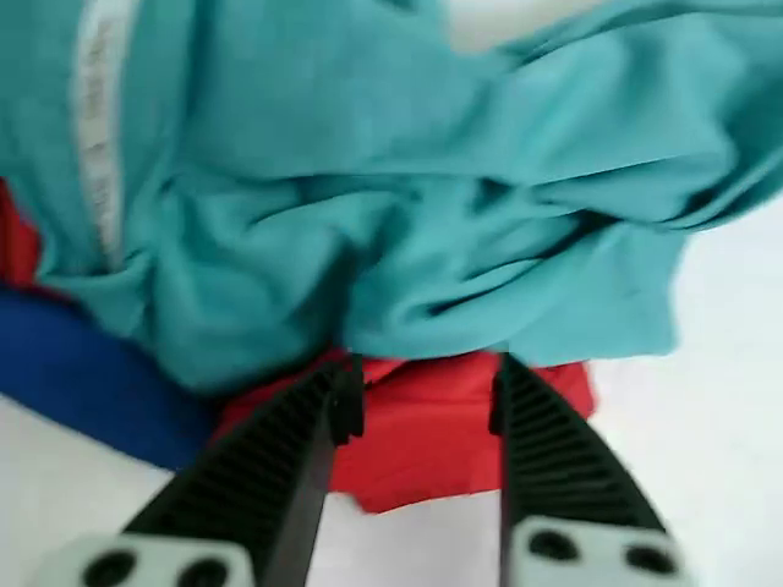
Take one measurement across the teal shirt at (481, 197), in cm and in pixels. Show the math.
Physical size ≈ 25.1 cm
Edge pixels: (15, 197), (771, 197)
Size in pixels = 771 − 15 = 756 px
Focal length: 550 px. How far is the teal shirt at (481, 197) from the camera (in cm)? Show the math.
Distance = focal length × physical size / size in pixels = 550 × 25.1 / 756 = 18.3 cm
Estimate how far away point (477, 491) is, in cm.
23.1
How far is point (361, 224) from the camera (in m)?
0.180
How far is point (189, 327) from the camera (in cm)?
19.1
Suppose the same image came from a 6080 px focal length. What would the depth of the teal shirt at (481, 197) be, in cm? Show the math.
Distance = focal length × physical size / size in pixels = 6080 × 25.1 / 756 = 201.9 cm
